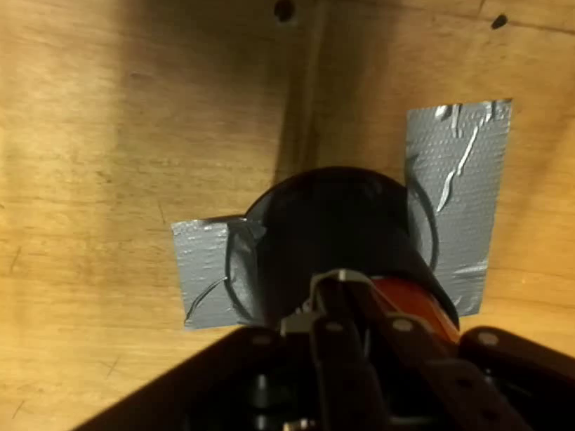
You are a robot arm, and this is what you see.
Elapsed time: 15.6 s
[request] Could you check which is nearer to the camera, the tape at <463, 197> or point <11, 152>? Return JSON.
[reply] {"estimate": "point <11, 152>"}
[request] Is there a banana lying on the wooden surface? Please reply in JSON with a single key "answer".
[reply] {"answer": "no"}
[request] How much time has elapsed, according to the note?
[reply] 15.6 s
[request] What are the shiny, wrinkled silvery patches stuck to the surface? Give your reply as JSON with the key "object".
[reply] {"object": "duct tape"}
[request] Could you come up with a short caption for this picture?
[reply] Robot gripper above a taped-down spot
